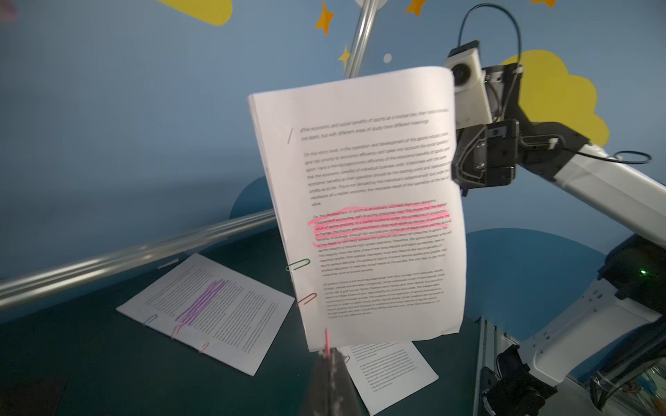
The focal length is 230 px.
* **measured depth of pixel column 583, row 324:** 38 cm
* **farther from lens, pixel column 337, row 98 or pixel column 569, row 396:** Pixel column 569, row 396
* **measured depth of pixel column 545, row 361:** 42 cm
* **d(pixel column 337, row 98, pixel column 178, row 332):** 49 cm
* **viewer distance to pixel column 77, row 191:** 38 cm
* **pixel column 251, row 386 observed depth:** 41 cm
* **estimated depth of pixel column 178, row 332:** 44 cm
